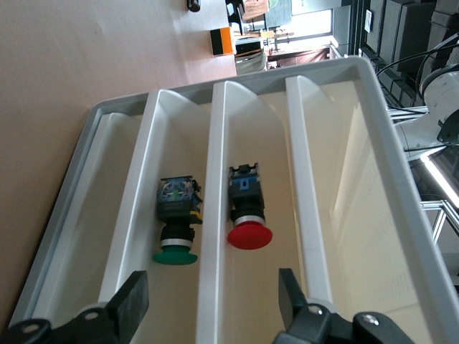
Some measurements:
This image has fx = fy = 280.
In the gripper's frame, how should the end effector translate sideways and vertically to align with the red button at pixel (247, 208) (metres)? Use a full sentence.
The alignment correction needed for the red button at pixel (247, 208) in gripper coordinates is 0.024 metres right and 0.027 metres up.
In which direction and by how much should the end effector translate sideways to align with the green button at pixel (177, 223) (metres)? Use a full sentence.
I need to move sideways to line up with the green button at pixel (177, 223), and the move is 0.038 metres left.
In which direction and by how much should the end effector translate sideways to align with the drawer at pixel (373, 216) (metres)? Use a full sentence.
I need to move sideways to line up with the drawer at pixel (373, 216), and the move is 0.138 metres right.
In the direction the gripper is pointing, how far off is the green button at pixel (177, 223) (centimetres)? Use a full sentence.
Looking down the gripper's axis, the fingertips are behind the green button at pixel (177, 223) by 8.5 centimetres.
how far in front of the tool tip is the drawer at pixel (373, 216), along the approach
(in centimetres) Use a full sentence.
Only counting the approach direction, the drawer at pixel (373, 216) is forward of the fingertip plane by 8.7 centimetres.
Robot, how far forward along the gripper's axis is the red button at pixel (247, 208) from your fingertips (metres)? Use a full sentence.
The along-axis distance from the fingertips to the red button at pixel (247, 208) works out to 0.076 metres.
